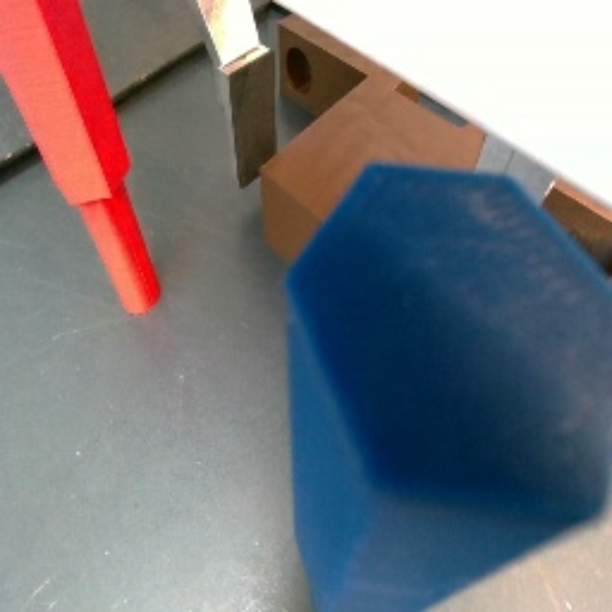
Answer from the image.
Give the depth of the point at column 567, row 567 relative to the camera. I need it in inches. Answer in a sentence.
The distance between the lens and the point at column 567, row 567 is 4.2 inches.
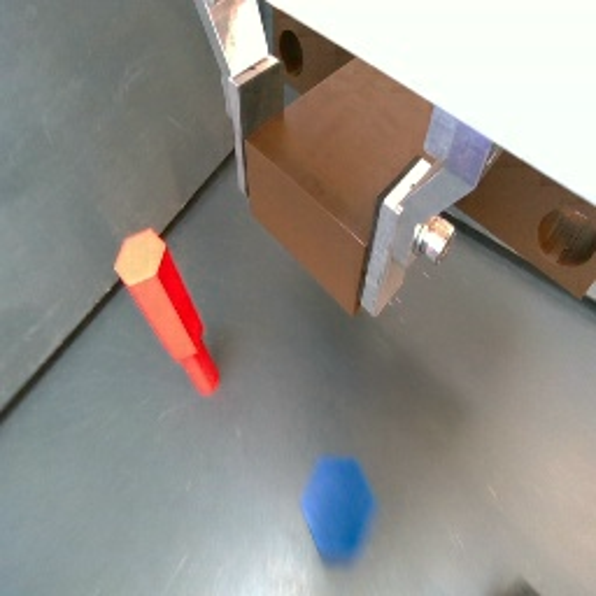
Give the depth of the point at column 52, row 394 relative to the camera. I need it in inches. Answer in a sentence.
The distance between the lens and the point at column 52, row 394 is 9.6 inches.
